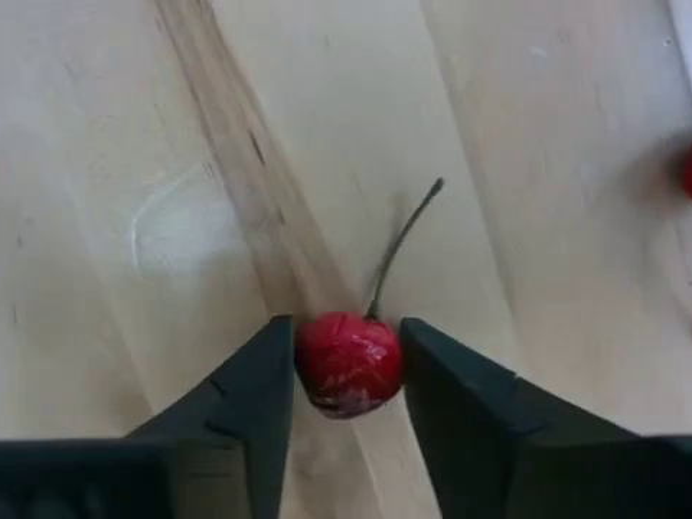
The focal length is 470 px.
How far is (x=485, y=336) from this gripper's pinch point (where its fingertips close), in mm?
29

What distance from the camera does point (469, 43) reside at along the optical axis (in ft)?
0.337

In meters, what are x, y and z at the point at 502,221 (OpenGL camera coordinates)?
(0.035, 0.009, -0.109)

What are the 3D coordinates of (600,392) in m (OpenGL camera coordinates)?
(0.061, -0.032, -0.117)

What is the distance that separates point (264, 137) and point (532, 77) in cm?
6.0

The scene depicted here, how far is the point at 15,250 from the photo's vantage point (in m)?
0.097

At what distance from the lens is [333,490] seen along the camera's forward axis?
4.42 inches

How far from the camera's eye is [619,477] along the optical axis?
0.147 ft

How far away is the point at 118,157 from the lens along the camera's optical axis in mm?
97

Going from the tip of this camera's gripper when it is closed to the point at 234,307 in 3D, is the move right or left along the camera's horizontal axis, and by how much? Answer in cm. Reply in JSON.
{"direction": "left", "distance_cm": 2.8}

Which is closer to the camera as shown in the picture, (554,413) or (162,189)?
(554,413)

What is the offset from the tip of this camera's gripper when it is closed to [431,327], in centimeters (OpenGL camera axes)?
(1.5, 0.3, 0.8)

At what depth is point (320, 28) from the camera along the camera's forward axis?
0.099 metres

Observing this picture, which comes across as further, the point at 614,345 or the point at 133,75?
the point at 614,345

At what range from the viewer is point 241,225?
0.334ft

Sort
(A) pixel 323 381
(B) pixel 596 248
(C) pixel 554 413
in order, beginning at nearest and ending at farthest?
(C) pixel 554 413 → (A) pixel 323 381 → (B) pixel 596 248

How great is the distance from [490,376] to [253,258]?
54 millimetres

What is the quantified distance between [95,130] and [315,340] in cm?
6.4

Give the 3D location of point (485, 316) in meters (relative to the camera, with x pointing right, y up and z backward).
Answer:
(0.032, -0.013, -0.111)

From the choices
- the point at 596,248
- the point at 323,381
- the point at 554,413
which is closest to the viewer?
the point at 554,413

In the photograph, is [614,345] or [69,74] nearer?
[69,74]

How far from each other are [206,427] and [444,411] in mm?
42

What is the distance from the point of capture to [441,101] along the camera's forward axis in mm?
104

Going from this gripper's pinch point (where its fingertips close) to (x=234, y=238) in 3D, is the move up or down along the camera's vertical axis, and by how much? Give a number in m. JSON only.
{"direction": "up", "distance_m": 0.022}

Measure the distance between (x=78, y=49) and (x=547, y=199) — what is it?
0.351 ft

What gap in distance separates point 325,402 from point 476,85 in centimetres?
7.5

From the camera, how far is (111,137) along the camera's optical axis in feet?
0.316
